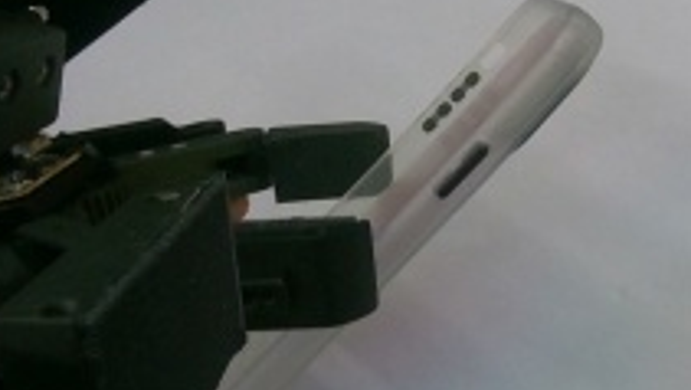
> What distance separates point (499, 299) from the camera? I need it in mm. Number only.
270
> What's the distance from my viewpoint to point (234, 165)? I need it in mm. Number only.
230
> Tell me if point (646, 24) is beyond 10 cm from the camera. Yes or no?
yes
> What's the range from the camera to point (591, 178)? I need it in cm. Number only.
28.6
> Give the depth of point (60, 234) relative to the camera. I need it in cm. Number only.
17.4
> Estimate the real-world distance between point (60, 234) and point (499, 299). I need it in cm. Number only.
15.9
